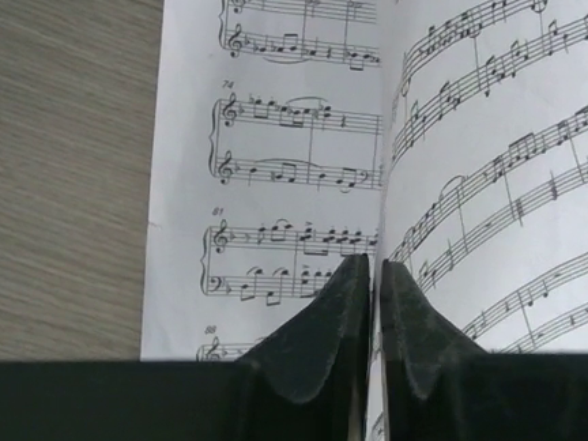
> In a straight line, how far is the page @ (267, 136) from the fingertips?
(A) 3.3 inches
(B) 7.1 inches
A
